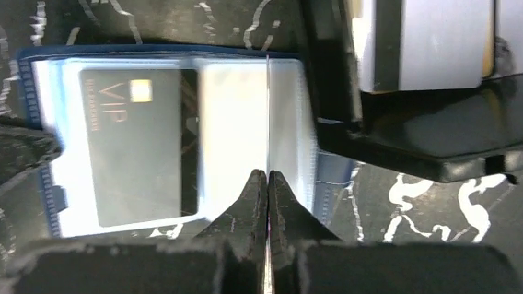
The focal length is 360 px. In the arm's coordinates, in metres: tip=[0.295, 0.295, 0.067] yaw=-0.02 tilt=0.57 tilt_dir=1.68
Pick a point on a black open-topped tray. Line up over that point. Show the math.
Black open-topped tray: pixel (502, 126)
Going straight down, the gripper lands at: (277, 144)
Offset right in the picture ≈ 0.085 m
Offset up in the picture ≈ 0.028 m
Picture right, in the arm's axes = (cos(yaw), sin(yaw)) = (cos(-0.02), sin(-0.02)) = (1.000, -0.020)
Picture up, in the arm's axes = (-sin(yaw), cos(yaw)) = (0.020, 1.000)
Move = offset right × picture right + offset up × picture up = 0.085 × (1.000, -0.020) + 0.028 × (0.020, 1.000) = (0.086, 0.026) m
New position = tip + move = (0.295, 0.295) + (0.086, 0.026) = (0.381, 0.321) m
Length of the move = √(0.086² + 0.026²) = 0.090 m
Lined up to begin with (within 0.02 m)? 0.090 ≥ 0.02, so no
